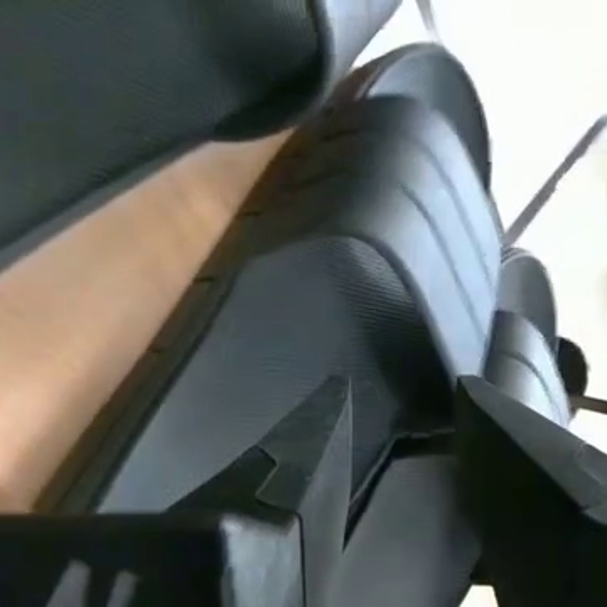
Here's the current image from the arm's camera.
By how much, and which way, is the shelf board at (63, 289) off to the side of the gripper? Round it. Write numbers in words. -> Left nine centimetres.
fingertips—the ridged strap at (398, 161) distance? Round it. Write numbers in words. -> Eight centimetres.
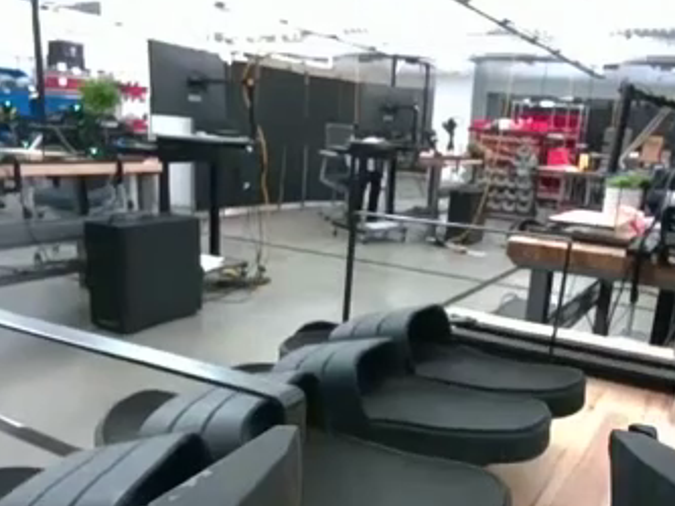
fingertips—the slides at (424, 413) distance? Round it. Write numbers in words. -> Thirty-four centimetres.
